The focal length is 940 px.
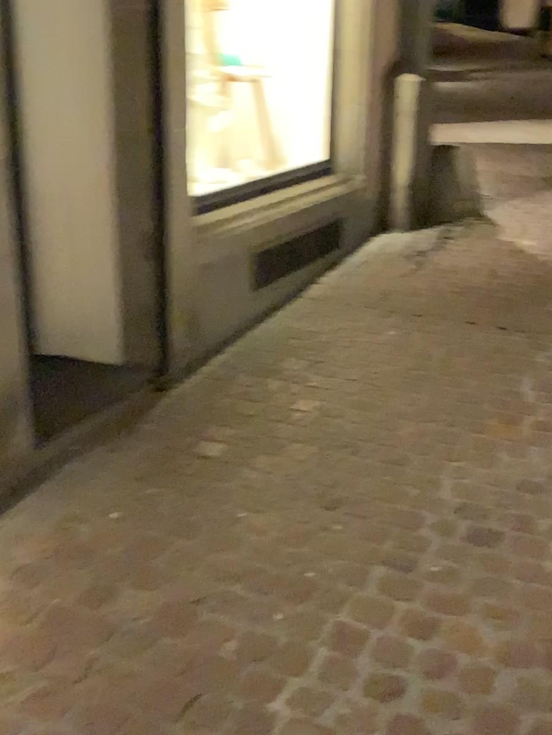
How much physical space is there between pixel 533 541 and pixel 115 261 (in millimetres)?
1695

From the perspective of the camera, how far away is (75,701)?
73.5 inches

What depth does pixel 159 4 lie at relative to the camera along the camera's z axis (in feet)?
9.83

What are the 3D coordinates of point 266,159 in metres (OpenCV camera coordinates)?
(-0.05, -1.08, 4.92)

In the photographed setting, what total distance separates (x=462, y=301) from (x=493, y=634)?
2316 millimetres

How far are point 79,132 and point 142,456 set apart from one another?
1.18 metres

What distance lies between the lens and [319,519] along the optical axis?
8.23 feet

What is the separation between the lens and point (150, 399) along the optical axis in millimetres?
3178

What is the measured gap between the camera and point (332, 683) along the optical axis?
1.93 meters

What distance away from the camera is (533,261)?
4768 millimetres

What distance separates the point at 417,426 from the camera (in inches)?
119

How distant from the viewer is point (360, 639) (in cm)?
206

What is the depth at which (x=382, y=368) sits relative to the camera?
11.4 ft

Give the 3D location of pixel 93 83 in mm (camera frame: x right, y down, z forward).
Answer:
(-609, -945, 3150)

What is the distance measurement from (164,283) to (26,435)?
0.85 m

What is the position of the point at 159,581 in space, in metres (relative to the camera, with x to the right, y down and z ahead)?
(-0.28, 0.51, 2.23)

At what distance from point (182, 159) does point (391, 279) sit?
1.54 metres

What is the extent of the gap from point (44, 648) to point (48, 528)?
472mm
